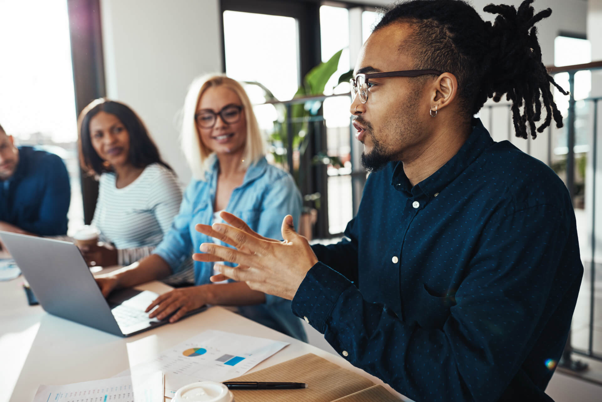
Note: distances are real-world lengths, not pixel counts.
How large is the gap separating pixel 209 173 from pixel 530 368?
1.36 meters

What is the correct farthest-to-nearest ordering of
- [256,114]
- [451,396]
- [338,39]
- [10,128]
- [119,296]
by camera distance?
[338,39] → [10,128] → [256,114] → [119,296] → [451,396]

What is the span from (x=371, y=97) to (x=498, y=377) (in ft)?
1.82

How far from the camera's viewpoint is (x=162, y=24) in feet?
11.3

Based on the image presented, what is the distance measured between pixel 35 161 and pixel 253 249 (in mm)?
2112

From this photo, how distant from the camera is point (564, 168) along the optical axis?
539 centimetres

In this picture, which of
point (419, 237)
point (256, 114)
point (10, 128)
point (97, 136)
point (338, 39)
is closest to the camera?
point (419, 237)

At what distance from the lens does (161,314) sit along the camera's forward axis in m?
1.18

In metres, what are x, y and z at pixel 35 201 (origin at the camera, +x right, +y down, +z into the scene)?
(-1.39, 0.00, 2.45)

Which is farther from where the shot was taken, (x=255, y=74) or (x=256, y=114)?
(x=255, y=74)

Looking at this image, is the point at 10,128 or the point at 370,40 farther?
the point at 10,128

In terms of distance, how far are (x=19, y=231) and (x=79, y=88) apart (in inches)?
58.7

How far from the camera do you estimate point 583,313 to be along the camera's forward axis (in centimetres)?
287

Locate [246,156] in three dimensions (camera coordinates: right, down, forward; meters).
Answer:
(-0.21, -0.17, 1.81)

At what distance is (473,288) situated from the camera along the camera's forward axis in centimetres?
76

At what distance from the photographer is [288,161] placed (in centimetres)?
327

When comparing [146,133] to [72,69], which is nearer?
[146,133]

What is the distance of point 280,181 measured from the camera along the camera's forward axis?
1683mm

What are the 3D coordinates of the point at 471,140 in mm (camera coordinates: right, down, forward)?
(335, -118, 923)

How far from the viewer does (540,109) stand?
1003 millimetres

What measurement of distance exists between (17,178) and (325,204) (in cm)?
279

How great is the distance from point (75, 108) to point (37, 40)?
1.60 ft

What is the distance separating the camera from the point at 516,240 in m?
0.75
